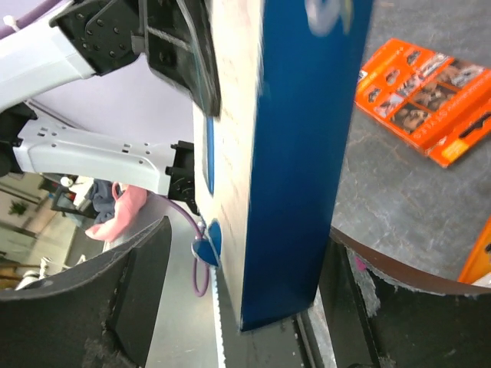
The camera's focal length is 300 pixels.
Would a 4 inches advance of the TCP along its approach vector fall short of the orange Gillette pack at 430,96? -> Yep
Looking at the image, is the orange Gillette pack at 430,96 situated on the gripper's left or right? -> Right
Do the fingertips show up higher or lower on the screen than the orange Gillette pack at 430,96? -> Lower
